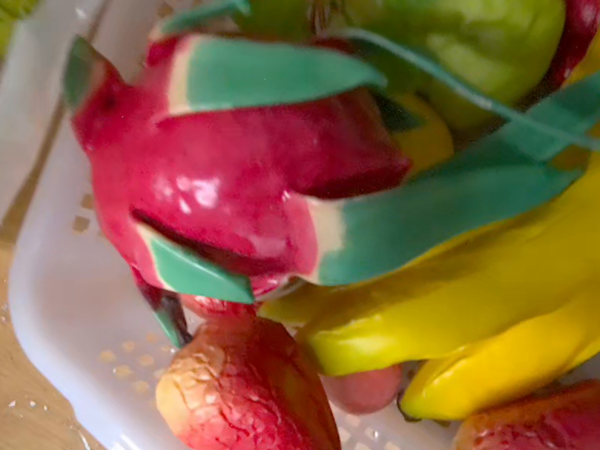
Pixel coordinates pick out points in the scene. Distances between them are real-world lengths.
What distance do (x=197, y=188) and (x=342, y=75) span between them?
0.05 m

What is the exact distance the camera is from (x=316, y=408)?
0.574 ft

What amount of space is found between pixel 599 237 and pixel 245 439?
128 millimetres

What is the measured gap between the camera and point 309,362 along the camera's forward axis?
0.619 feet

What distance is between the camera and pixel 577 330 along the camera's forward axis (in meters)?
0.19

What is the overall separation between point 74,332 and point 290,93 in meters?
0.13

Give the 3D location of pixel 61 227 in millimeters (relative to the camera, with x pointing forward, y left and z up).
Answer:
(209, 104, -1)

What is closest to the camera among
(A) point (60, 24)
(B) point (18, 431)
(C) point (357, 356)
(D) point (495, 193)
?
(A) point (60, 24)

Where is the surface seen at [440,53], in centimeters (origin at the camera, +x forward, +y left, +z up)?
(19.6, -5.2, 6.0)

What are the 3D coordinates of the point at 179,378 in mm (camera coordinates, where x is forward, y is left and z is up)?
(161, 40, -48)

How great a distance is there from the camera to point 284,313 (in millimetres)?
201

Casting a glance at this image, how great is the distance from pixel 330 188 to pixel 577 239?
8.2cm

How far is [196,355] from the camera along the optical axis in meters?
0.16

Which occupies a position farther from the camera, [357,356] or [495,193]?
[357,356]

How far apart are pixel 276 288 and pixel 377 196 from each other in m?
0.05

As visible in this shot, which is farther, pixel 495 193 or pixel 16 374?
pixel 16 374

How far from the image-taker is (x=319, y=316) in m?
0.20

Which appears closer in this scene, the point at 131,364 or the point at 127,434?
the point at 127,434

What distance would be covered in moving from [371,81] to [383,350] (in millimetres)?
91

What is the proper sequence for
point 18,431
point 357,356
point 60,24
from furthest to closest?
point 18,431
point 357,356
point 60,24

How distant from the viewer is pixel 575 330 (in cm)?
18.9

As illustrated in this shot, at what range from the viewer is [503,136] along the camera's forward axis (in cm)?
18.2

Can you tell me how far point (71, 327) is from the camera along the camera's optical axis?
0.656 feet
